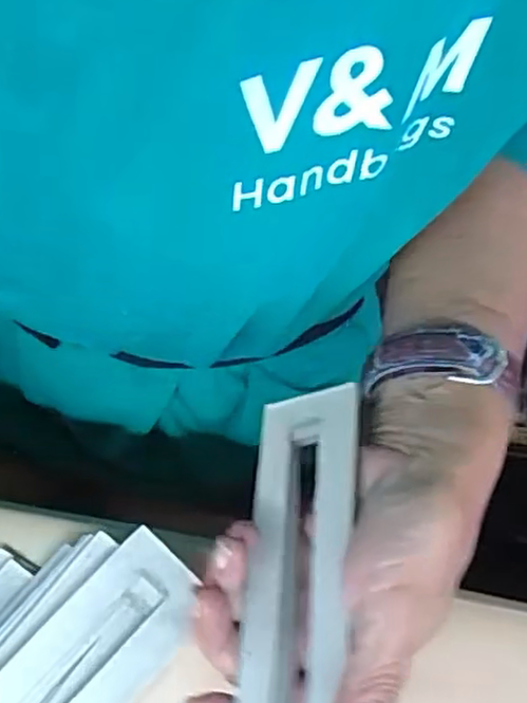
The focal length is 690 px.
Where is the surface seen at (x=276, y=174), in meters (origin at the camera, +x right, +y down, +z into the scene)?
(0.003, -0.050, 0.205)

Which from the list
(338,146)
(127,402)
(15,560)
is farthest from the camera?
(127,402)

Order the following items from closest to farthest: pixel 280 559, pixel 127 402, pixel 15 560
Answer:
pixel 280 559 → pixel 15 560 → pixel 127 402

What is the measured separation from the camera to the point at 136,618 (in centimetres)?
26.2

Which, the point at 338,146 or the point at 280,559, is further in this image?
the point at 280,559

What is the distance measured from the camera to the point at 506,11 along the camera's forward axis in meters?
0.191

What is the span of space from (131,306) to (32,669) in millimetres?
149

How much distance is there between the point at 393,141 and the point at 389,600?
0.134 meters

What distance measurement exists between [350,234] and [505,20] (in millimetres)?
79

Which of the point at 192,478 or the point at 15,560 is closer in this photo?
the point at 15,560

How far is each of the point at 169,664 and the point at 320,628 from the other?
79 mm

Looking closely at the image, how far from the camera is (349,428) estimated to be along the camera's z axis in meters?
0.258

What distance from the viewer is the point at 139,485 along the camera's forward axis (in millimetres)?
412

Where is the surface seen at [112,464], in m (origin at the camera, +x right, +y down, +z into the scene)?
(-0.094, 0.071, 0.413)

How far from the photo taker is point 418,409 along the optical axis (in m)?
0.255

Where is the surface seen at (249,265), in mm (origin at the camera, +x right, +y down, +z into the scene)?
(-5, -28, 237)

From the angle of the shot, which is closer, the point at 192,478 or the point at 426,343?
the point at 426,343

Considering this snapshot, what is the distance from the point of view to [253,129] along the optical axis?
18.8 centimetres

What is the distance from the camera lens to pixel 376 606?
0.207 metres

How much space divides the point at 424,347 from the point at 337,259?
0.046 meters

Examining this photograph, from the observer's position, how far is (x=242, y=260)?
232 millimetres

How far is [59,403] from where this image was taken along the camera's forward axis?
38.8 centimetres

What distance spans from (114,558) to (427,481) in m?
0.125
